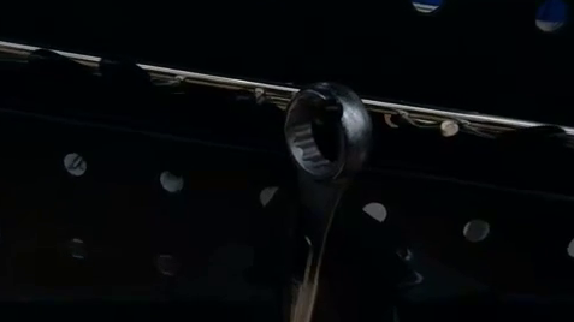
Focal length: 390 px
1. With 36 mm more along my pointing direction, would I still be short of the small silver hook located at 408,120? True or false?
False.
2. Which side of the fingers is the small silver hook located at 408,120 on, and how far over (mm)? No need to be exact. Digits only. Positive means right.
33
